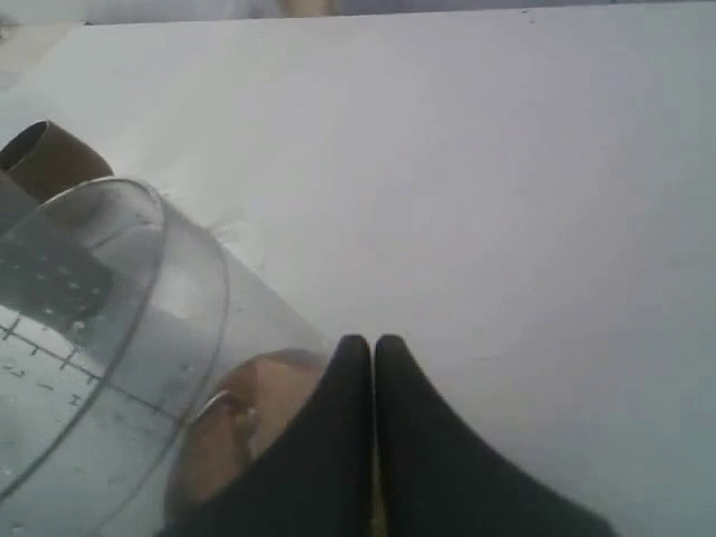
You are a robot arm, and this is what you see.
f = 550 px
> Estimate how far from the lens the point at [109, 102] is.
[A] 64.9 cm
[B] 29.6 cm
A
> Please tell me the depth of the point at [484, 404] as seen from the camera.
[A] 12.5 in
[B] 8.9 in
B
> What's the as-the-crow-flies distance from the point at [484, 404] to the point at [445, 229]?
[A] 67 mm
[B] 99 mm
B
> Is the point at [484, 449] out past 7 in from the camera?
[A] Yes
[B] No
B
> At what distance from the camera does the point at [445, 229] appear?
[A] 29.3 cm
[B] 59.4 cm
A
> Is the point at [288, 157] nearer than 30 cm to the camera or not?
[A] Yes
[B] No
B
